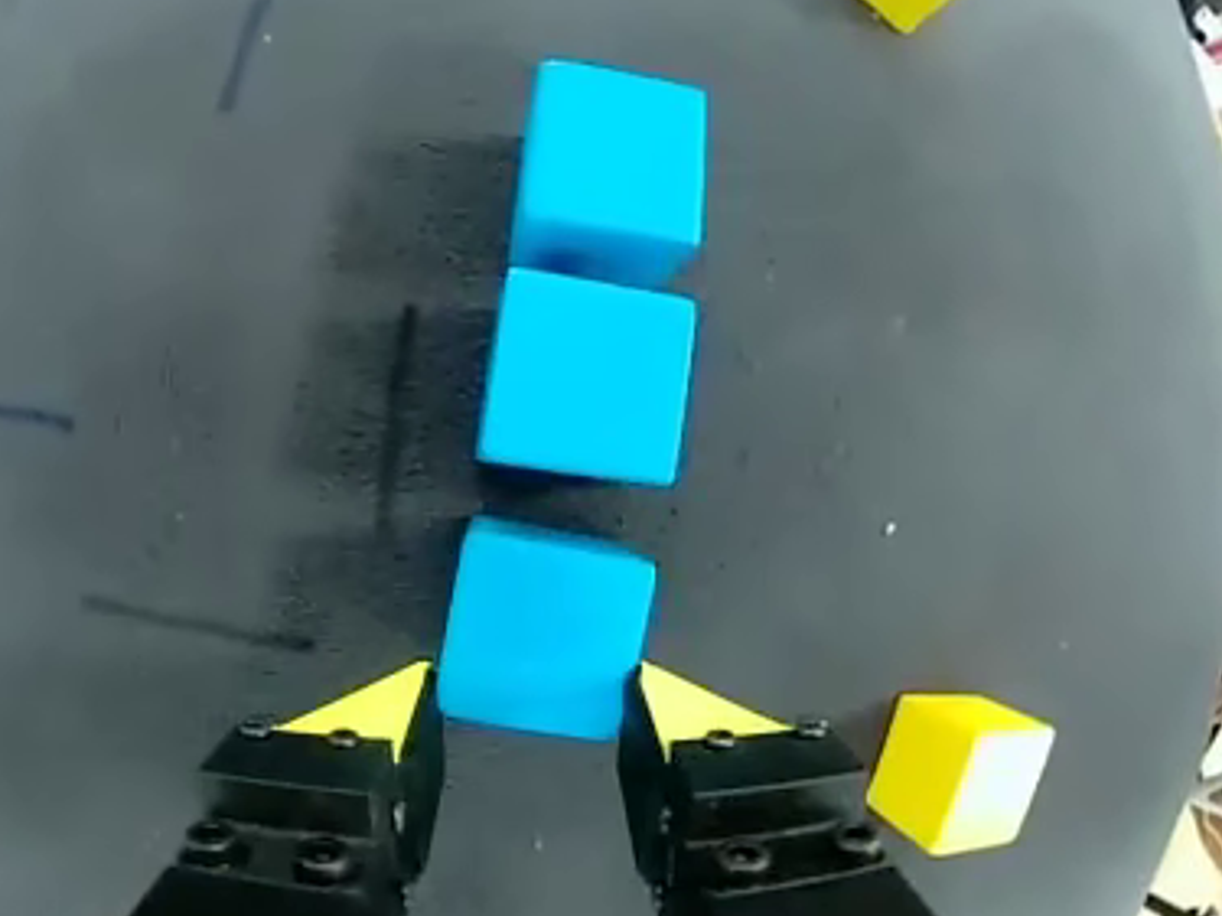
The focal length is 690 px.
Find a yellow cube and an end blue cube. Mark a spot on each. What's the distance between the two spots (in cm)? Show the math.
Yellow cube: at (956, 767), depth ≈ 11.0 cm
End blue cube: at (545, 627), depth ≈ 10.4 cm
Offset in the image plane ≈ 9.7 cm
Depth offset = 11.0 - 10.4 = 0.6 cm
Straight-line distance = sqrt(offset in the image plane^2 + depth offset^2) = sqrt(9.7^2 + 0.6^2) = 9.7 cm
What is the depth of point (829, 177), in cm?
14.3
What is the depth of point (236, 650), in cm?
12.2
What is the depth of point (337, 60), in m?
0.13
